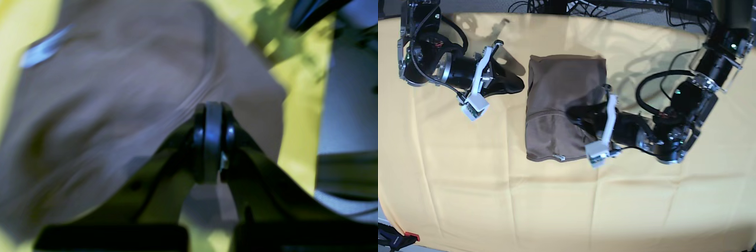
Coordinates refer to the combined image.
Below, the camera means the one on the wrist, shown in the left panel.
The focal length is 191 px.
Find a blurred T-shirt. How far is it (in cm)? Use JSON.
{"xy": [115, 105], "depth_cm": 18.6}
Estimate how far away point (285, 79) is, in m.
0.262
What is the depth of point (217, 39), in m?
0.237
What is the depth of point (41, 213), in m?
0.152
